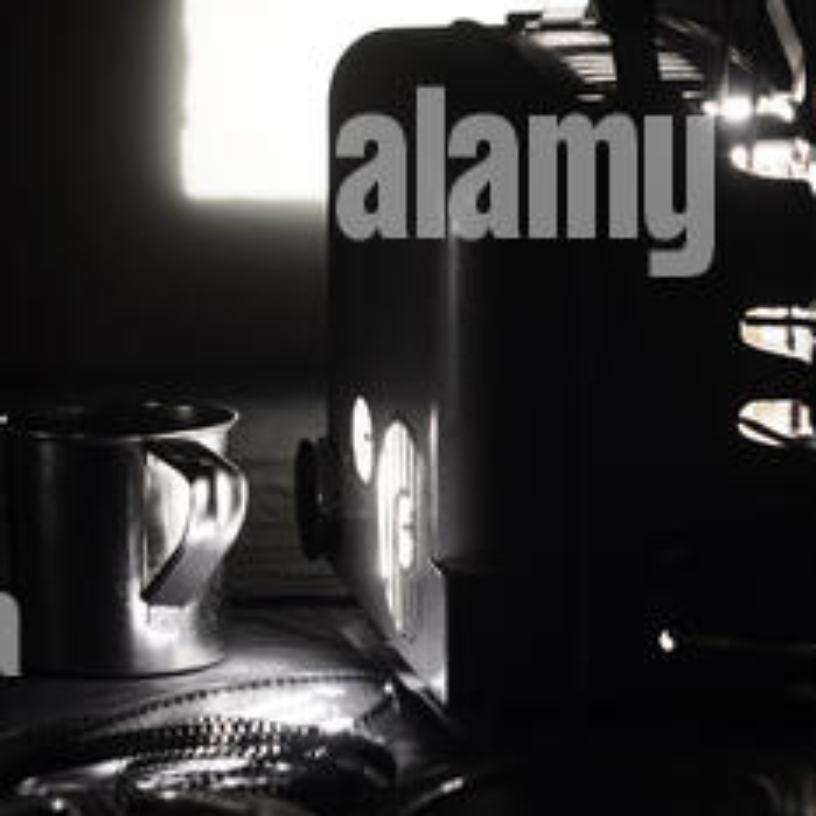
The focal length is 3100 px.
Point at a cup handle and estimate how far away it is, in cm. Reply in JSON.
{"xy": [201, 523], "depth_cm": 100.8}
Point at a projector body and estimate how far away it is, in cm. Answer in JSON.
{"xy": [618, 400], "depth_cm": 98.6}
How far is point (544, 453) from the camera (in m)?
0.987
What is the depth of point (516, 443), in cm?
98.7
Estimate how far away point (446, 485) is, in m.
1.002
